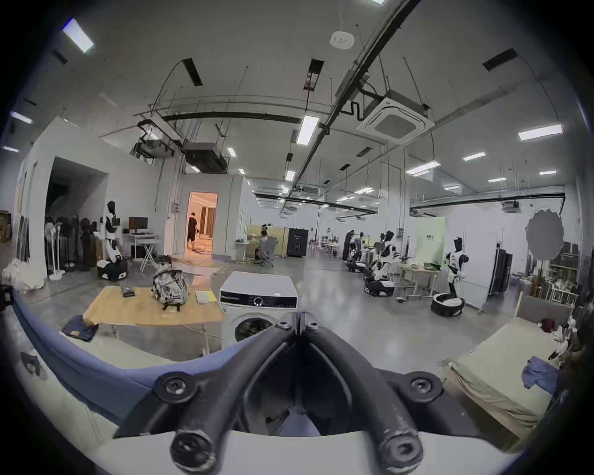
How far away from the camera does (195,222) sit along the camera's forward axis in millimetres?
5660

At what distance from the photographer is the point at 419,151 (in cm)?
480.5

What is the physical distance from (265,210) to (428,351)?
694.4cm

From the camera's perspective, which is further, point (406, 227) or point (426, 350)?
point (406, 227)

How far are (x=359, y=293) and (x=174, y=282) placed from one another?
3677 millimetres

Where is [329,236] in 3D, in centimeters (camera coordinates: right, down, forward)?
(140.2, -7.1, 737.1)

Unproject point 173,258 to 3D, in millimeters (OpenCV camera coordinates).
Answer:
(-3837, 659, 4568)

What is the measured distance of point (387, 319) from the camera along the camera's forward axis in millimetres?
2436

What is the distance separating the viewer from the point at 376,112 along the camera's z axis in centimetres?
199.1

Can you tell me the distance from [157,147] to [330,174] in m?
6.695

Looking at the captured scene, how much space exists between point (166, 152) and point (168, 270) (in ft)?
16.987

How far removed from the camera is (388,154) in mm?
4829

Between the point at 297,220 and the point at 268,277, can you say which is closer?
the point at 268,277

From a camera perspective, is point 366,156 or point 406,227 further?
point 366,156

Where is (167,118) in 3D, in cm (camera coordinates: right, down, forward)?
(-307.1, -282.3, 275.4)

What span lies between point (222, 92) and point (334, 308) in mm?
5606

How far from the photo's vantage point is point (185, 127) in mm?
4212

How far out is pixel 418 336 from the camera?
1.801 meters

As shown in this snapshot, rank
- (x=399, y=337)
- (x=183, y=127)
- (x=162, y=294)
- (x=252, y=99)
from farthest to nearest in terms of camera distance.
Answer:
(x=183, y=127), (x=252, y=99), (x=399, y=337), (x=162, y=294)

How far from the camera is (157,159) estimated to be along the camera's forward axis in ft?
13.939

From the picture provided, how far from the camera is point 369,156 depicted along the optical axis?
20.320ft

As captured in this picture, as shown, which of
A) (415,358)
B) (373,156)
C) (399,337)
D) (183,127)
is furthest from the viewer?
(373,156)

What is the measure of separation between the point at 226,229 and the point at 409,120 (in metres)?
5.623
